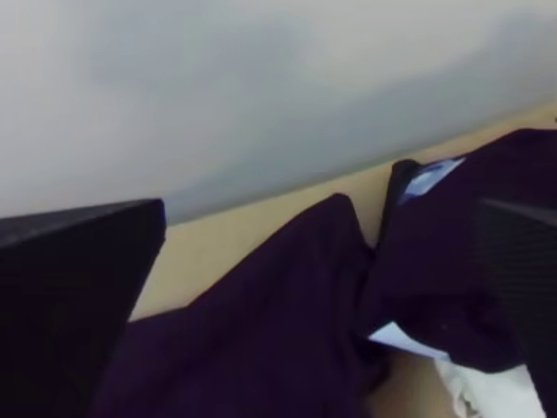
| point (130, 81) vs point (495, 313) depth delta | 0.122 metres |
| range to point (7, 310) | 0.063 metres |
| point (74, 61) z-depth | 0.322 metres |
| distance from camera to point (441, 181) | 0.275 metres |
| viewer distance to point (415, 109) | 0.481 metres |
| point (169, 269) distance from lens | 0.380 metres |
